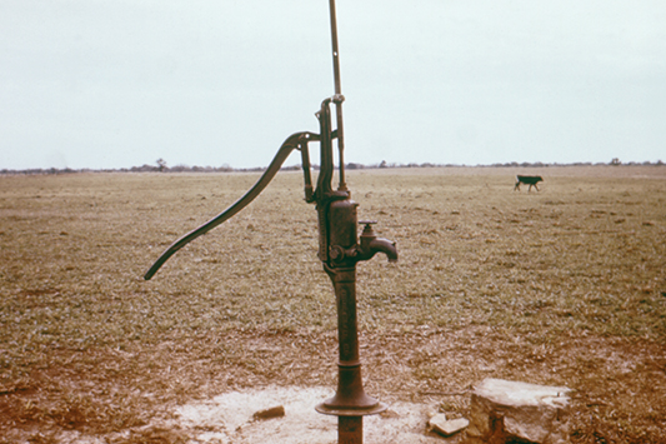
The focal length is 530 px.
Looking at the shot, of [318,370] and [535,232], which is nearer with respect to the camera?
[318,370]

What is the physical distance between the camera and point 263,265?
9669 millimetres

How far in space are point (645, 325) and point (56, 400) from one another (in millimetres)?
5758

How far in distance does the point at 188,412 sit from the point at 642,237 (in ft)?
38.5

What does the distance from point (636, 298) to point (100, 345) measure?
6547 millimetres

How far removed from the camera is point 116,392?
13.7 feet

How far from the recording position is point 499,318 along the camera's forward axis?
614 centimetres

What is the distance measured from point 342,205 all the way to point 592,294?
577cm

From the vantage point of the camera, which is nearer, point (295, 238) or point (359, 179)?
point (295, 238)

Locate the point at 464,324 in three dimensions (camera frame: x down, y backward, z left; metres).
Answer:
(1.13, -5.88, -1.45)

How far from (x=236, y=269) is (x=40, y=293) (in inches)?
119

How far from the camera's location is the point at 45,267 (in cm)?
977

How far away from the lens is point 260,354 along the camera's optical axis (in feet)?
16.5

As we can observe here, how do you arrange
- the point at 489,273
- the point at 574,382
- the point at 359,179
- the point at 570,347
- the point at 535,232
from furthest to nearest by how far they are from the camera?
the point at 359,179 → the point at 535,232 → the point at 489,273 → the point at 570,347 → the point at 574,382

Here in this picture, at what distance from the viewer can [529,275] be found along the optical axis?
337 inches

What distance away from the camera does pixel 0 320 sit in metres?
6.33

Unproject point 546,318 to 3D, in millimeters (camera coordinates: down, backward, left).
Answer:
(1119, -6175, -2484)

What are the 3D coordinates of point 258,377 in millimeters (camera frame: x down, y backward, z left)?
(1293, -4463, 626)

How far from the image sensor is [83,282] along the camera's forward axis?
28.1ft

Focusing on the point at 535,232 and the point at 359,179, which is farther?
the point at 359,179

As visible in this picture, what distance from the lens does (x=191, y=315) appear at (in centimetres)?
645

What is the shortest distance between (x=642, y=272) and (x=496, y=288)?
2.90 metres

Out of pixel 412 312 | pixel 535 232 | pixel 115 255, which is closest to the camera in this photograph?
pixel 412 312
